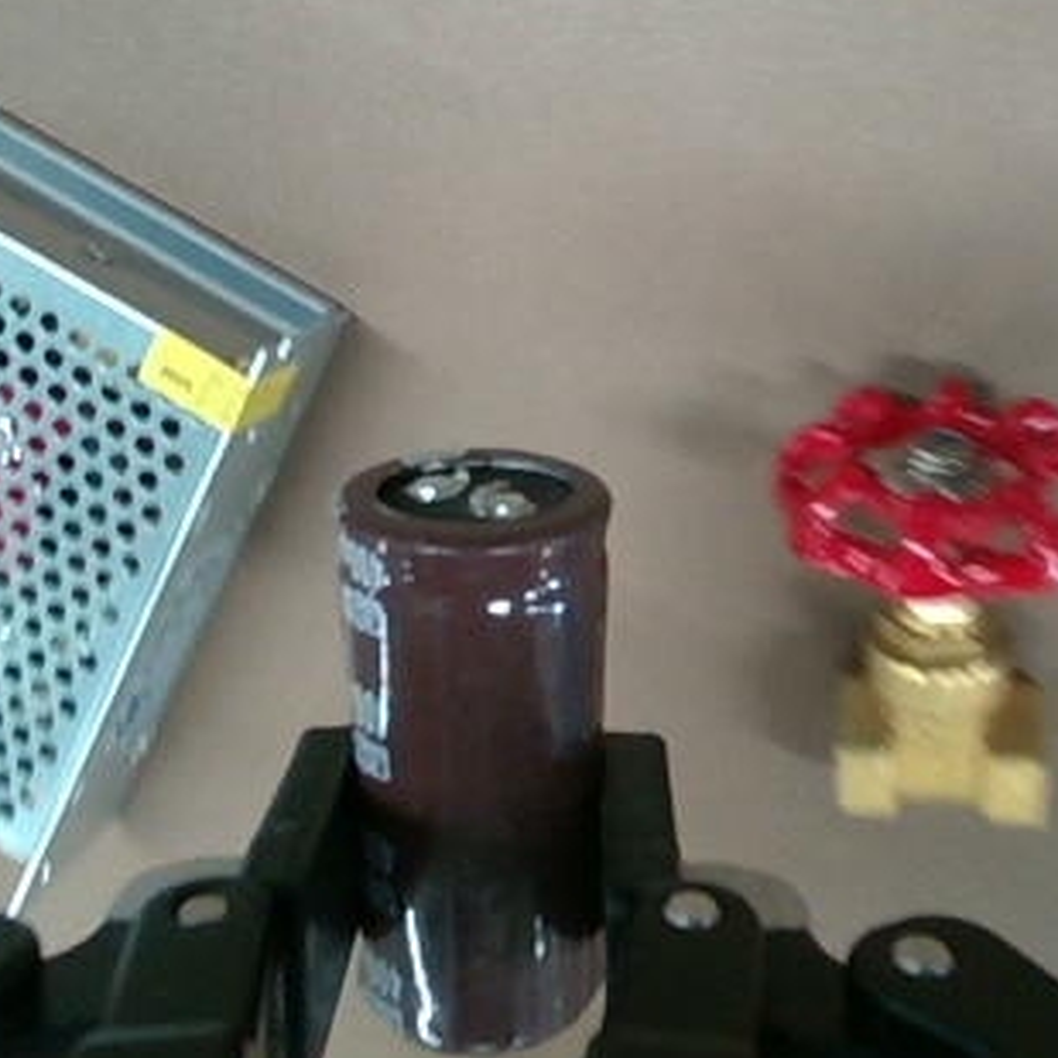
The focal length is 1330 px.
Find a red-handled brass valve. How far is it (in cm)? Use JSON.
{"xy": [943, 501], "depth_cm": 19.6}
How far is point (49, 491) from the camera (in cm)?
23.1
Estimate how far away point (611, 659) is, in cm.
25.5
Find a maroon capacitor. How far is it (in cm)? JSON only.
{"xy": [470, 552], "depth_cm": 13.2}
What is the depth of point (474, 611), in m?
0.133
